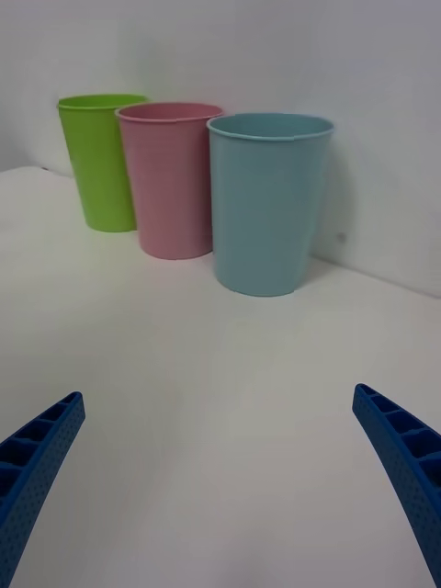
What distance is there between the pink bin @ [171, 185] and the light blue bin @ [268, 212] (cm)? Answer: 17.1cm
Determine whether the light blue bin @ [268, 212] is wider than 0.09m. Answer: yes
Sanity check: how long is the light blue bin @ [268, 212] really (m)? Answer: 0.265m
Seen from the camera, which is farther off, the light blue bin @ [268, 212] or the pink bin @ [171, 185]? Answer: the pink bin
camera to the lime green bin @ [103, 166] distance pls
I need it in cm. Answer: 62.7cm
